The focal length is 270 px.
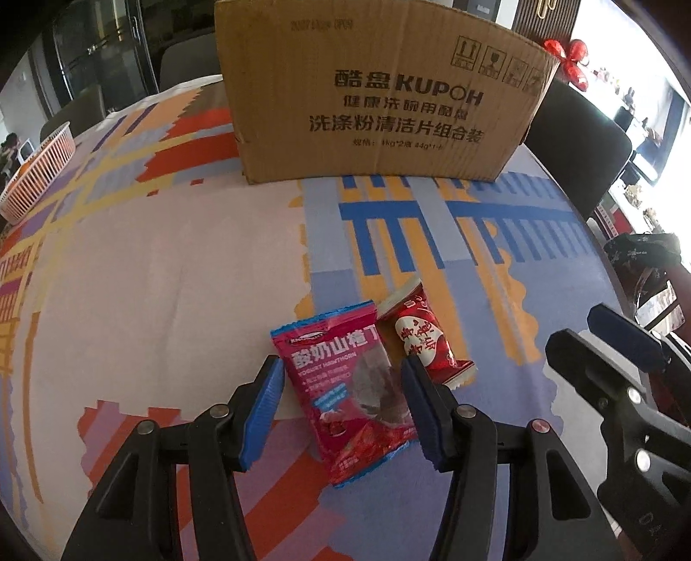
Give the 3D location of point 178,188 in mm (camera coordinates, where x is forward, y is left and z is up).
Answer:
(194, 149, 96)

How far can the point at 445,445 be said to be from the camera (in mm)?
65

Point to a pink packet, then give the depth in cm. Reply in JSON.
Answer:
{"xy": [346, 380], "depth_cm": 11.6}

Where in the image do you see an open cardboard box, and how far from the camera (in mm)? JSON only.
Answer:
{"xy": [367, 99], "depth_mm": 136}

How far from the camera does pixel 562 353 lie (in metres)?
0.08

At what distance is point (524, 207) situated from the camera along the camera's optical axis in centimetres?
20.7

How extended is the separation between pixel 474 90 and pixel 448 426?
0.20m

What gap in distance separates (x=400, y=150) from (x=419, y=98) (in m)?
0.05

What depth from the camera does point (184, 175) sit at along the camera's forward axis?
203 millimetres

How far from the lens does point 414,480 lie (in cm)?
10.8

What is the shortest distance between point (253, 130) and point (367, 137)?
0.08m

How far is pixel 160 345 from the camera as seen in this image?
13.2cm

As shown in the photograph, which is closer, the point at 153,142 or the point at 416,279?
the point at 416,279

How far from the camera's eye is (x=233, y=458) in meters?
0.06

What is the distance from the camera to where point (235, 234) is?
17.1 cm

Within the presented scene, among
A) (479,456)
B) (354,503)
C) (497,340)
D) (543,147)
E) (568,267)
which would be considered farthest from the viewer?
(543,147)

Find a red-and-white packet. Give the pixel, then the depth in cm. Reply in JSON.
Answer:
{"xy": [421, 341], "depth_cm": 12.3}

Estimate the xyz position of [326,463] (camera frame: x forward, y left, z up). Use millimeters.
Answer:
(102, 7, -77)

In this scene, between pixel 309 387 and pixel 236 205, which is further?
pixel 236 205

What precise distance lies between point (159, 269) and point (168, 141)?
0.21 meters
